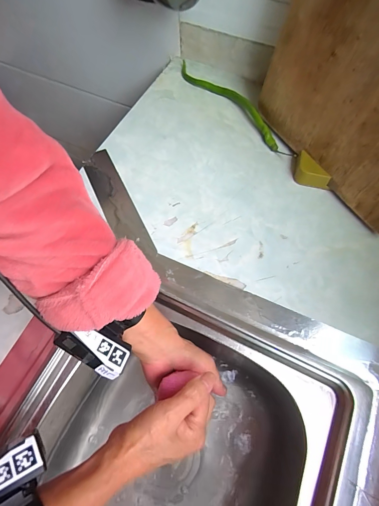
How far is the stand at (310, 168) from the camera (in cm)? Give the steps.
Opposite edges: (295, 157), (327, 189)
Real size: about 7.2 cm
Size in pixels = sqrt((327 - 295)^2 + (189 - 157)^2) = 45 px
Focal length: about 290 px
Depth = focal length * real size / size in pixels = 290 * 7.2 / 45 = 46.4 cm
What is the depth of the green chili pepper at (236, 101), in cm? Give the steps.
Opposite edges: (181, 66), (278, 146)
Real size: about 23.3 cm
Size in pixels = sqrt((278 - 181)^2 + (146 - 66)^2) = 126 px
Depth = focal length * real size / size in pixels = 290 * 23.3 / 126 = 53.6 cm
